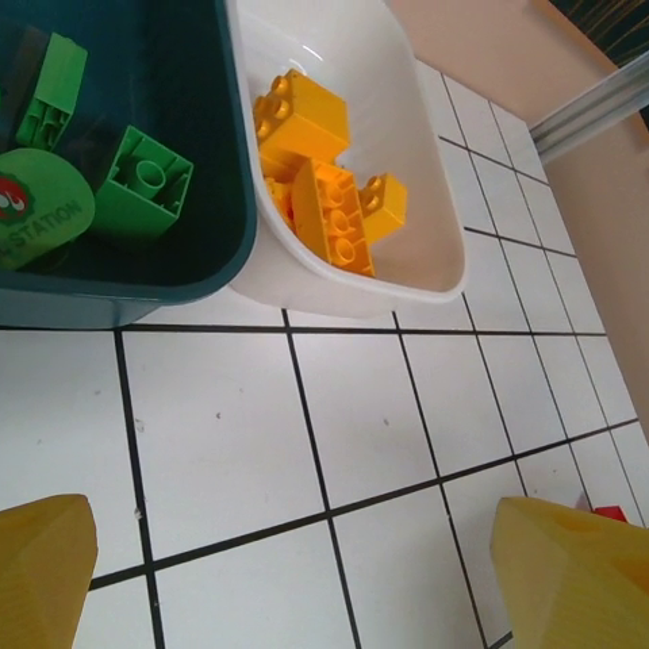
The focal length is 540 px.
Question: In which direction, leftward or rightward from the camera, would a sideways sweep of the green lego at pixel 49,114 bring it into contact with the orange-yellow brick at pixel 325,202?
Answer: Rightward

Question: Sweeping a sheet leftward across the whole view, which ends up covered last: the orange-yellow brick at pixel 325,202 or the green lego at pixel 49,114?
Answer: The green lego

